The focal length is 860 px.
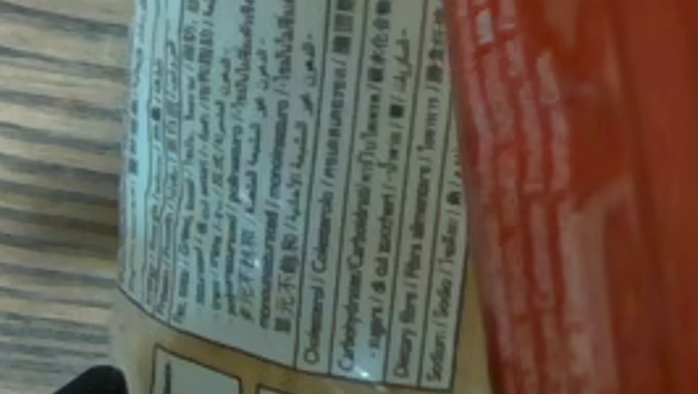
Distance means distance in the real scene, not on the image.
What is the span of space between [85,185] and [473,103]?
72mm

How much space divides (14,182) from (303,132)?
5.7 centimetres

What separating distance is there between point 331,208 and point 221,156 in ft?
0.041

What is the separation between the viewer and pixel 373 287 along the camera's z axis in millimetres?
86

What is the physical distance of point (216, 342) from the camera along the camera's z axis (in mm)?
92

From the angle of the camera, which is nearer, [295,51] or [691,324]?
[691,324]

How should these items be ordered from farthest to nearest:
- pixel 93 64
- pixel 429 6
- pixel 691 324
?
1. pixel 93 64
2. pixel 429 6
3. pixel 691 324

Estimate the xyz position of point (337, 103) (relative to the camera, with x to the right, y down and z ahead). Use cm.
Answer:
(-0.1, -0.9, 8.3)

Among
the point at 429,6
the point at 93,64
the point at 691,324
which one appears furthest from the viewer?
the point at 93,64

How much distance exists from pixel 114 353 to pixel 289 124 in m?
0.036

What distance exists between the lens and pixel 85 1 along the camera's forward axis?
11.6 centimetres

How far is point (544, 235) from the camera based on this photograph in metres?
0.063

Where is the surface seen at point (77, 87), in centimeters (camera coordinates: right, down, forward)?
(-3.7, -1.5, 11.9)

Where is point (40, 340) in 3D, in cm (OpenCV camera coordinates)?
(-4.4, 2.0, 12.9)

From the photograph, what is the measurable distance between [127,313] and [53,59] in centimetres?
4.0

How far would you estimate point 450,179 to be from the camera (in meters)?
0.083

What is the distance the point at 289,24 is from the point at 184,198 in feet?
0.070

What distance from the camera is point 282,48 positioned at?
3.30 inches

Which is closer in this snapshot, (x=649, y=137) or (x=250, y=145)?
(x=649, y=137)

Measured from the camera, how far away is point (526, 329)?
0.065 metres

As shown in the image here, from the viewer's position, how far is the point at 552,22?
0.062m

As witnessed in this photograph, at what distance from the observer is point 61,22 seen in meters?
0.117

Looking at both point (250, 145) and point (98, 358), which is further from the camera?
point (98, 358)
